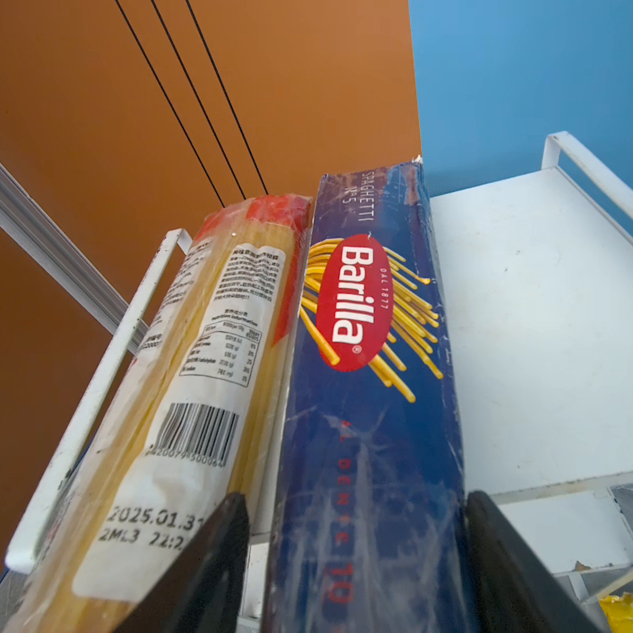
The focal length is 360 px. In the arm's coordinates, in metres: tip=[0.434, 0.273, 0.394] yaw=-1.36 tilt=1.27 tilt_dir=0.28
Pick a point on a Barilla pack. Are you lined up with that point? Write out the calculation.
Barilla pack: pixel (368, 565)
Going straight down, the gripper lands at: (357, 509)
Gap right in the image ~ 0.002 m
Gap up in the image ~ -0.012 m
Image right, in the arm's axes = (cos(yaw), sin(yaw)) = (cos(-1.36), sin(-1.36)) = (0.209, -0.978)
Image up, in the arm's axes = (-sin(yaw), cos(yaw)) = (0.978, 0.209)
Move = gap right * image right + gap up * image up = 0.002 * (0.209, -0.978) + (-0.012) * (0.978, 0.209) = (-0.011, -0.004) m
Goal = tip + move = (0.434, 0.273) + (-0.011, -0.004) = (0.423, 0.269) m
Length of the move = sqrt((-0.011)**2 + (-0.004)**2) = 0.012 m
Lined up (within 0.02 m)? 0.012 < 0.02, so yes
